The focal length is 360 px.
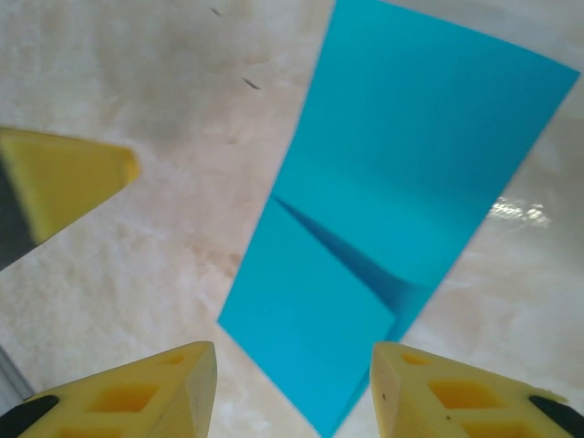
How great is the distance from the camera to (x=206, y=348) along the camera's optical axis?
8.5cm

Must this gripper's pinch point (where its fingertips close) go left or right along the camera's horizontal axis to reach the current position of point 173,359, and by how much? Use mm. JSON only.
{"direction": "left", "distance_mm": 27}

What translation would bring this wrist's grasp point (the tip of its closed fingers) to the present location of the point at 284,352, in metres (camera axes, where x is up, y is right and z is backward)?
(-0.035, -0.005, -0.102)

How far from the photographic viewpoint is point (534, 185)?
12.4cm

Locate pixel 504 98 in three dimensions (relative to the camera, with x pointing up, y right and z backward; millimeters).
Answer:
(45, 76, -127)

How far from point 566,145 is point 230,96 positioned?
0.161 meters

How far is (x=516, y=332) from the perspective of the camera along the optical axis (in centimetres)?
13.0

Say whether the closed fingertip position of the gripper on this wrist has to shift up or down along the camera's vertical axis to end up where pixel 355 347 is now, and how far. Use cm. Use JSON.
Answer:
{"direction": "down", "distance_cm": 2.3}

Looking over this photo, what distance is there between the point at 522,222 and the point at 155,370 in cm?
12.6

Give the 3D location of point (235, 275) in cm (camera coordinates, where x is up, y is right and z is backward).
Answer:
(-3.1, -3.4, -21.4)

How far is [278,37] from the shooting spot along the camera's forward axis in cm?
18.3

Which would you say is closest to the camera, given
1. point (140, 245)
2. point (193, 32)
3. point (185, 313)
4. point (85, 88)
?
point (193, 32)

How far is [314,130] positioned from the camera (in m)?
0.175

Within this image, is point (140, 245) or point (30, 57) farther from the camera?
point (30, 57)

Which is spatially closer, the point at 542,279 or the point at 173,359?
the point at 173,359

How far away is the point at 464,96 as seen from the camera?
0.134m

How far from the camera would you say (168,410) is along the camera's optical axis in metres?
0.062

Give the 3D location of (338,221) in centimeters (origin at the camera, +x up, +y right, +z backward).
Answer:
(0.1, 2.2, -17.0)

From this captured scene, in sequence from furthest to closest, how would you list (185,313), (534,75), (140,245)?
(140,245) → (185,313) → (534,75)

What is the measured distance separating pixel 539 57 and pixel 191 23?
0.191 m

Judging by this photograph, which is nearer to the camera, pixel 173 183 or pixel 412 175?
pixel 412 175

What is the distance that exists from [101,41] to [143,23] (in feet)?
0.198

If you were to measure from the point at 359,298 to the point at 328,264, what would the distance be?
22mm

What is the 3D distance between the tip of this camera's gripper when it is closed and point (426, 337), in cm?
8.0

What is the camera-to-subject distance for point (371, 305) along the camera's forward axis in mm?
163

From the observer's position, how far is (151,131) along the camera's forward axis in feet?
0.833

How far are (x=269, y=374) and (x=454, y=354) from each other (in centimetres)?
10.4
